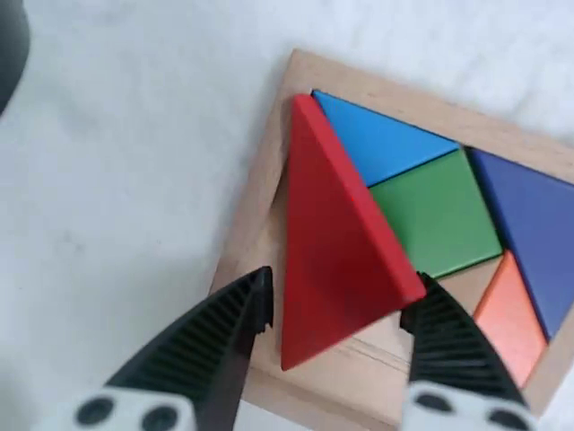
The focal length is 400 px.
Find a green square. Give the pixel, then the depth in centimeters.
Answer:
(435, 216), 12.5 centimeters

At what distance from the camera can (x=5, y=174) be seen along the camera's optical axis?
0.484 feet

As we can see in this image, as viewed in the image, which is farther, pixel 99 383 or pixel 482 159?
pixel 99 383

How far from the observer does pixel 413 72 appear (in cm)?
12.5

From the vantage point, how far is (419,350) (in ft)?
0.292

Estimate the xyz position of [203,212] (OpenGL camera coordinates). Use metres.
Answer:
(-0.033, 0.001, -0.142)

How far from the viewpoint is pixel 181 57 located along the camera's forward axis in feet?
0.432

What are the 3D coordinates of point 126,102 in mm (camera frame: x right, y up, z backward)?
(-58, 38, -137)

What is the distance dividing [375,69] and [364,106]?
1.5 cm

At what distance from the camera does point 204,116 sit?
0.135 m

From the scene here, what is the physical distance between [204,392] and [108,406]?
1.7 cm

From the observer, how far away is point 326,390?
149 millimetres

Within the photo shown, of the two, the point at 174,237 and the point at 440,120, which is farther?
the point at 174,237

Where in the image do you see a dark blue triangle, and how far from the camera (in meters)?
(534, 225), 0.123 meters

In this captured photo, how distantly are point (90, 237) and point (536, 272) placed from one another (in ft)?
0.499

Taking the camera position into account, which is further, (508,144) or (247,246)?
(247,246)

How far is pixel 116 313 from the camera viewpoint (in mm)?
155

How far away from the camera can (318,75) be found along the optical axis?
12.0 cm

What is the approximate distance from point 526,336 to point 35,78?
185 mm

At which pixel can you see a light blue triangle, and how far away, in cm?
(381, 138), 12.2 cm

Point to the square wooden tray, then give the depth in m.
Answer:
[256,220], 0.137 m

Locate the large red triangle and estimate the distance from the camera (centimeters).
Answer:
[336,243], 11.0 centimeters
